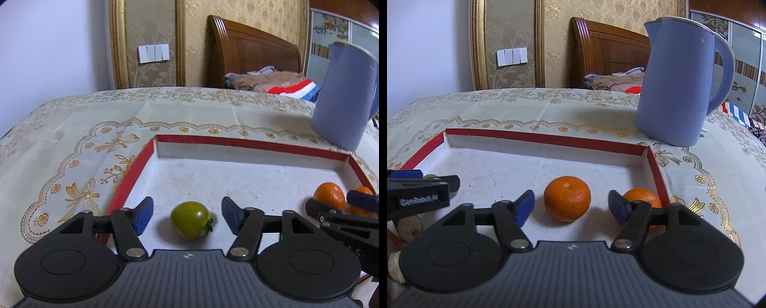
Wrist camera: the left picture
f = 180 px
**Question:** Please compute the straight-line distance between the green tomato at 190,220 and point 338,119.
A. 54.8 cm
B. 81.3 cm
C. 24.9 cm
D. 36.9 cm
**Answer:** D

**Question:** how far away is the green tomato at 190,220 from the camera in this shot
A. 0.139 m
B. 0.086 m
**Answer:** A

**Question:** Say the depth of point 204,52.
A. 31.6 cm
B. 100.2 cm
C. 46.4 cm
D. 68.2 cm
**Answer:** B

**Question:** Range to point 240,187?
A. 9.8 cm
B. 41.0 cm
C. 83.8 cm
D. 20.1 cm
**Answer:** D

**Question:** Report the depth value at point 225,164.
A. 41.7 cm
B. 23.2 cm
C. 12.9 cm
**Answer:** B

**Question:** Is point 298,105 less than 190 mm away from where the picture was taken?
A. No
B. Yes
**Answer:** A

